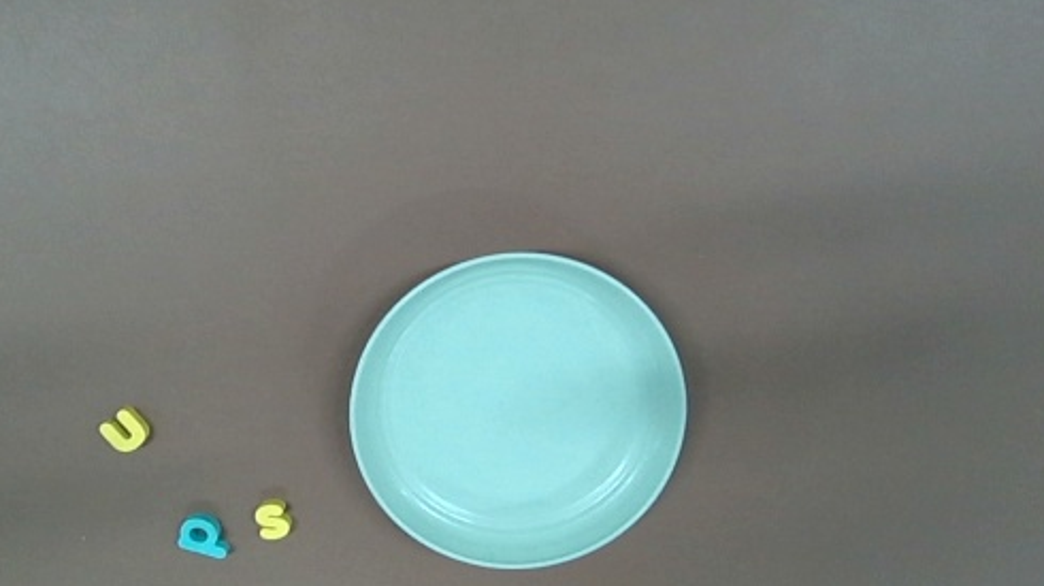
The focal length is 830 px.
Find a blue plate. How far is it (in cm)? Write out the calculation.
Pixel: (518, 388)
Opposite edges: (350, 411), (687, 411)
Apparent size = 687 − 350 = 337 px
Actual size ≈ 19.7 cm
Distance from the camera = focal length × actual size ÷ apparent size = 830 × 19.7 ÷ 337 = 48.5 cm
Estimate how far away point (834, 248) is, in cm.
48.1
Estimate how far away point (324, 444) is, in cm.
51.4
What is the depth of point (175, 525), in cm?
52.9
